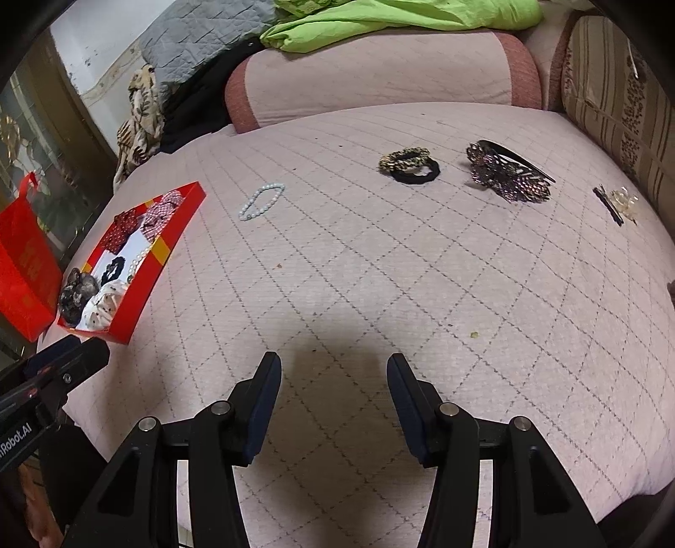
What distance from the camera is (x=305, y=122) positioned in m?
0.448

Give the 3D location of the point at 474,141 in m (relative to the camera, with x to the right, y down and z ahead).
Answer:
(0.190, -0.201, 0.268)

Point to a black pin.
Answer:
(609, 206)

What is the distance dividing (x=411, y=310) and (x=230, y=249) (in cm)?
19.3

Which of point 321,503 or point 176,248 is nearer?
point 321,503

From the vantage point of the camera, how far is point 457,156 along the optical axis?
259mm

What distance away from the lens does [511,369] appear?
0.125 metres

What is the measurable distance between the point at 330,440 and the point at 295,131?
48.7 cm

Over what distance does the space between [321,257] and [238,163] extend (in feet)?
1.006

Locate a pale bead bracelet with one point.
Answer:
[262,201]

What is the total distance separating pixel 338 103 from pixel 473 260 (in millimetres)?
501

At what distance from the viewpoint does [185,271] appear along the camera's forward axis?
0.845 feet

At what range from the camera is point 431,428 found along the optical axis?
0.065 meters

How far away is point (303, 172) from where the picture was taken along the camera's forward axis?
31.2cm

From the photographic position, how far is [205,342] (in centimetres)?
19.3

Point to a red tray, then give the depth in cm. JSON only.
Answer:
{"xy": [148, 291], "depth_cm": 24.8}

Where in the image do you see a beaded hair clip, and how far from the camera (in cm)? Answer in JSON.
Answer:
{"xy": [508, 173], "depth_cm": 18.3}

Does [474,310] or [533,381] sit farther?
[474,310]

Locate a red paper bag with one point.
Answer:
[25, 270]

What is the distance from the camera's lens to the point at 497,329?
143mm

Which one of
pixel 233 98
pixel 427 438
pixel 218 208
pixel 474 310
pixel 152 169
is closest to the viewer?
pixel 427 438

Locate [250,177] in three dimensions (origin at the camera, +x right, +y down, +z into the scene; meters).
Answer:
(-0.122, -0.168, 0.344)
